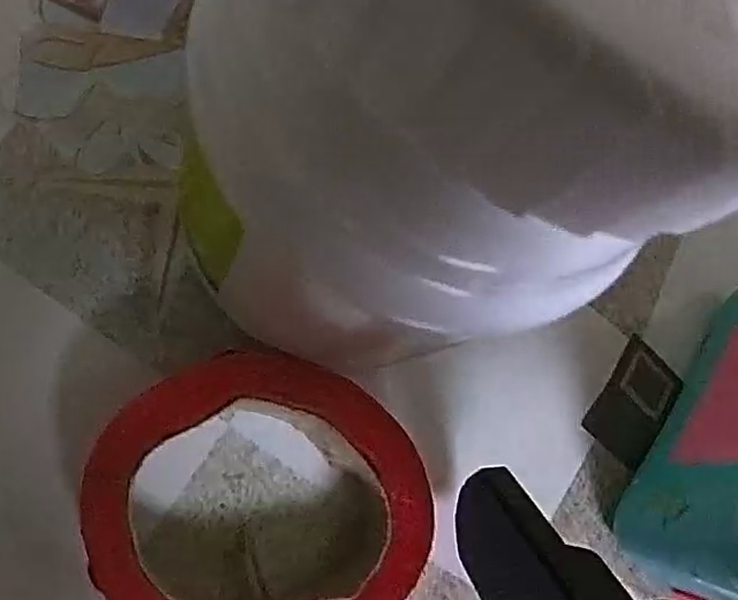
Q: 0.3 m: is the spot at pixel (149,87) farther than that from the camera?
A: Nope
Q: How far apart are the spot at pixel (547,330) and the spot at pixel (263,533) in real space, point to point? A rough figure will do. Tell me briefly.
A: Estimated: 0.07 m.
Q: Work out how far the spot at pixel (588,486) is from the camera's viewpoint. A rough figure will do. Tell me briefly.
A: Maybe 0.14 m.
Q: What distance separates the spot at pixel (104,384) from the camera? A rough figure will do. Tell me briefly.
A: About 0.12 m.
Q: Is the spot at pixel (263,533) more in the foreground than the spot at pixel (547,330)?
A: Yep
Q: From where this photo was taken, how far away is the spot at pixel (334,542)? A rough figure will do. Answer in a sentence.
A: It's about 0.12 m away.
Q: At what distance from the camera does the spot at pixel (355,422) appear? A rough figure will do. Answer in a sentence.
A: The camera is 0.11 m from the spot at pixel (355,422).
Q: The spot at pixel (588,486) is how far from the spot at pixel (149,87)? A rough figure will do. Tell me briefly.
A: About 0.12 m, straight-line.
